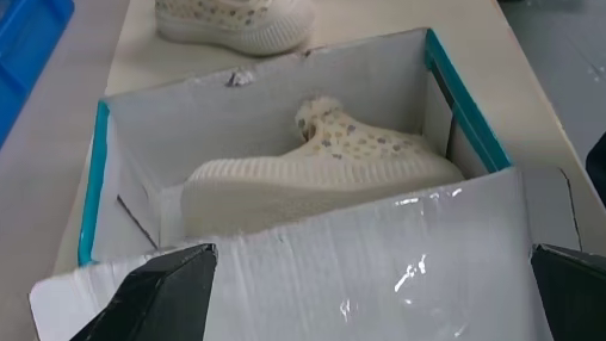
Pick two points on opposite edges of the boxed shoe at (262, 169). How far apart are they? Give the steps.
True size ≈ 14.2 cm
Edge pixels: (183, 189), (409, 133)
Apparent size = sqrt((409 - 183)^2 + (189 - 133)^2) = 233 px
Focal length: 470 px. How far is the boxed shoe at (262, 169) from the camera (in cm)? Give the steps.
Distance from the camera = focal length * true size / apparent size = 470 * 14.2 / 233 = 28.6 cm
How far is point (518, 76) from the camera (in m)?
0.397
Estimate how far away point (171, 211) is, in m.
0.340
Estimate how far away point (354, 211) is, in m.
0.223
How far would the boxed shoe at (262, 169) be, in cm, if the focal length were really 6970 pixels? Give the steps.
Distance from the camera = focal length * true size / apparent size = 6970 * 14.2 / 233 = 424.8 cm
